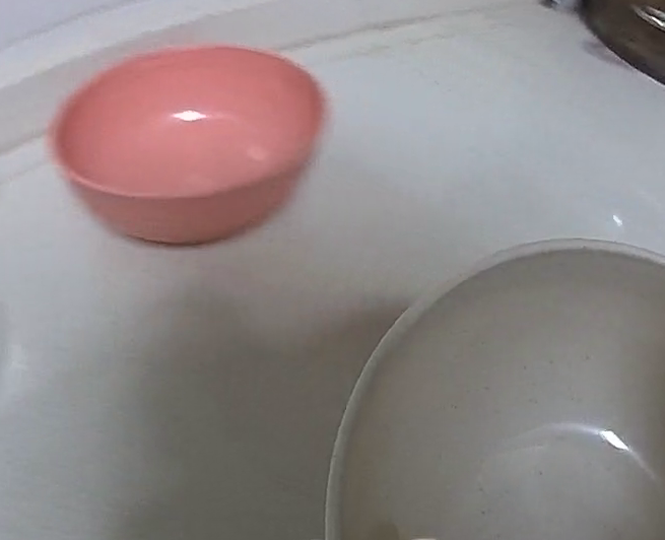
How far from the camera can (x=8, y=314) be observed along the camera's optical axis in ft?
0.81

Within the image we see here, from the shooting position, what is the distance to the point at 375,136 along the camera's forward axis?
0.34m

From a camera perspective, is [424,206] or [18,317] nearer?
[18,317]

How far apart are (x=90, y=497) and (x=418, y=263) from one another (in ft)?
0.55

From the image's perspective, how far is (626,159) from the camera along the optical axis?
0.36 m

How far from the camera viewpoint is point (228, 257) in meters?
0.27

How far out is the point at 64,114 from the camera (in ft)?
0.87

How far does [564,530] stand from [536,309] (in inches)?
2.16

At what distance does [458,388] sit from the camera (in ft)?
0.43

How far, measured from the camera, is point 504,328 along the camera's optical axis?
13.3 cm

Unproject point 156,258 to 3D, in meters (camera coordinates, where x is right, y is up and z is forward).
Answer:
(-0.078, 0.007, 0.271)

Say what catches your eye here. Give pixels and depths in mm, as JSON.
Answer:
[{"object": "large off-white bowl", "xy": [593, 484], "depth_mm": 139}, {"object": "pink bowl", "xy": [189, 156], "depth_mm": 302}]

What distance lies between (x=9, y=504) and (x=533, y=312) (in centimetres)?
18.5

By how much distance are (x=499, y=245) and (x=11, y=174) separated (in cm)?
25.9

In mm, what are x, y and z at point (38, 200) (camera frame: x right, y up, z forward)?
(-150, 41, 297)

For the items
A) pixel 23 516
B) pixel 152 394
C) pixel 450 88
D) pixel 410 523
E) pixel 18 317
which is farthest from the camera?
pixel 450 88

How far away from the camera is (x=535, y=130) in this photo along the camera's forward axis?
36.5 centimetres

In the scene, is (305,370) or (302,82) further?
(302,82)
